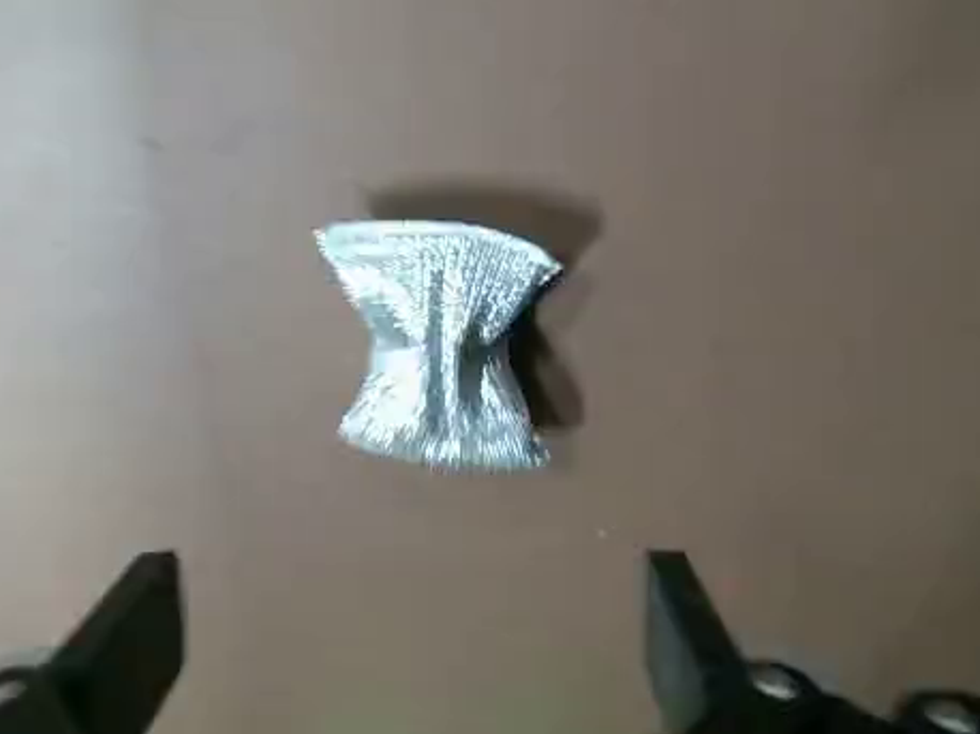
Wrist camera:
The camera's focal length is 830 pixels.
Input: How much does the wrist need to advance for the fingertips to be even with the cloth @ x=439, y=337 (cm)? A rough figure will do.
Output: around 15 cm
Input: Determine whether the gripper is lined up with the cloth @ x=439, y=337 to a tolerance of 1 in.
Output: yes
